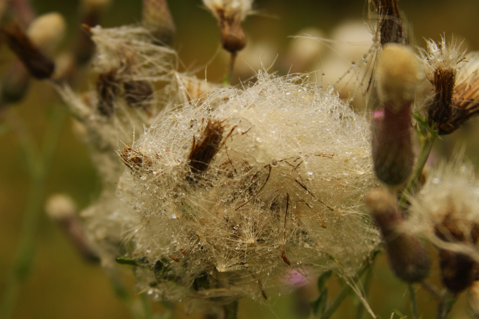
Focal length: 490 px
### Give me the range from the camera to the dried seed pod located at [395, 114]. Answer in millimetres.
70 millimetres

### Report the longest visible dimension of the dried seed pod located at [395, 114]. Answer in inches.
0.8 inches

